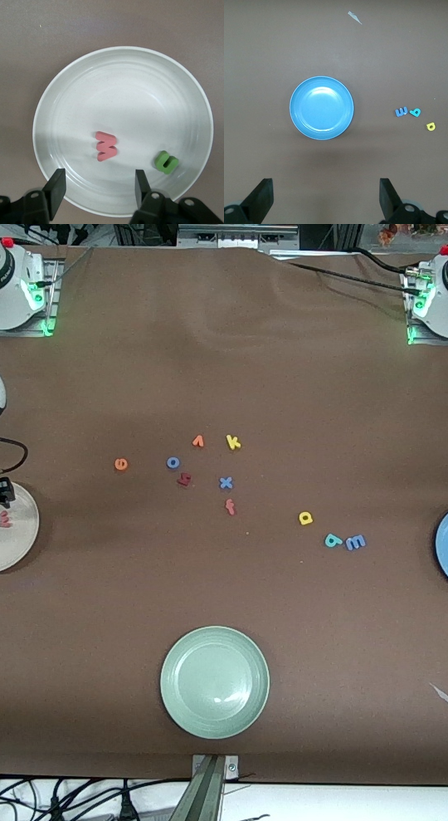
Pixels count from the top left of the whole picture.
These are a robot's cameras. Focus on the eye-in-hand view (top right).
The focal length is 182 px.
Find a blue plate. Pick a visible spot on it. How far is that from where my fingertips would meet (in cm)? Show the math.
Where the fingertips would meet: pixel (327, 182), depth ≈ 16.4 cm
Blue plate: pixel (321, 108), depth ≈ 57.2 cm
Forward = object depth - fingertip depth = 57.2 - 16.4 = 40.8 cm
Right of the fingertips ≈ -4.2 cm
Down from the fingertips ≈ -8.1 cm
Straight-line distance = sqrt(forward^2 + right^2 + down^2) = sqrt(40.8^2 + (-4.2)^2 + (-8.1)^2) = 41.8 cm
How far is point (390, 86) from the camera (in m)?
0.572
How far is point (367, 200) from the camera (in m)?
0.618
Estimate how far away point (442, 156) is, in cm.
59.8
